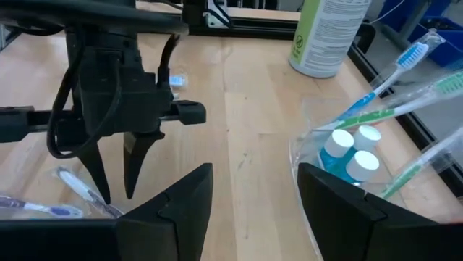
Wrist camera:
**What's the forward offset of the station seen at <252, 210> from the fingertips along the tool axis? A rough figure will do.**
5 inches

**Using the camera on my hand, how far up or down is the station seen at <252, 210> from where I point? A rough figure will do.**
down 5 inches

